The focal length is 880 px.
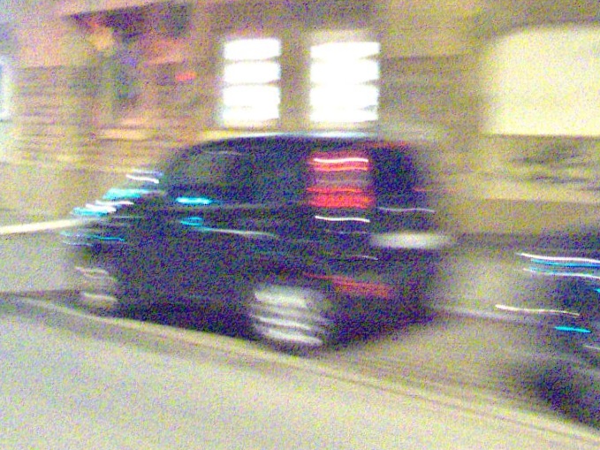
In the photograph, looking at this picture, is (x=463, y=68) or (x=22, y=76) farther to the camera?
(x=22, y=76)

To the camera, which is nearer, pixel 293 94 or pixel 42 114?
pixel 293 94

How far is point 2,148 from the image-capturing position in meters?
19.1

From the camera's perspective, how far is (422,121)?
12.2 meters

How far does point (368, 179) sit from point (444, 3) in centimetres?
659

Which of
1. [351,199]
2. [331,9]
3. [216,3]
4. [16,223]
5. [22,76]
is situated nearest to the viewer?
[351,199]

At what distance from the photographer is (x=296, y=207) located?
20.4 feet

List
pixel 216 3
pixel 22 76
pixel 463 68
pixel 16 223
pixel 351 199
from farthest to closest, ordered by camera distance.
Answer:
pixel 22 76 → pixel 16 223 → pixel 216 3 → pixel 463 68 → pixel 351 199

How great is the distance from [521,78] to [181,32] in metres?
5.77

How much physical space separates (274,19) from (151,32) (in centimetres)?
230

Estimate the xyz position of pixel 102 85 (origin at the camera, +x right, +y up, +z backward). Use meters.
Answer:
(-3.67, 2.55, -16.62)

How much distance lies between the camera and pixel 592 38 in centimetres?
1119

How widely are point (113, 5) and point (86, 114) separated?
2.52m

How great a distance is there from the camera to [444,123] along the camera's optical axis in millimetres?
12106

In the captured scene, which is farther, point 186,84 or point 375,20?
point 186,84

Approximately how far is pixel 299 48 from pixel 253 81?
130cm

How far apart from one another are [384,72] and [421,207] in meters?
6.29

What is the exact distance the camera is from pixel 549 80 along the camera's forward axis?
11.5 m

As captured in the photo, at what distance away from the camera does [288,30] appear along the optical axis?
44.0 feet

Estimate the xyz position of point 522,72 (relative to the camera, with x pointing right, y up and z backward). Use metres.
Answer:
(3.04, 2.00, -11.68)

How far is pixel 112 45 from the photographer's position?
16.5m

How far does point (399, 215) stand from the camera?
6.39 metres

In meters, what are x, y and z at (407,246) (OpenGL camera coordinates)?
(0.78, -0.14, -6.31)
